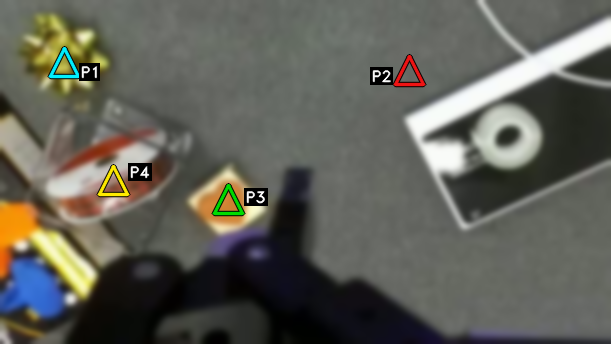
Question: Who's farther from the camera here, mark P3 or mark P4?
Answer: mark P3

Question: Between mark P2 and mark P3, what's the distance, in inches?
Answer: 7.7 in

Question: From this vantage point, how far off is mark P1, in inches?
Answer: 20.9 in

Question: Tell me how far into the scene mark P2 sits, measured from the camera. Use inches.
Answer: 20.9 in

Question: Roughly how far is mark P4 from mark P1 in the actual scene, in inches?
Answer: 4.6 in

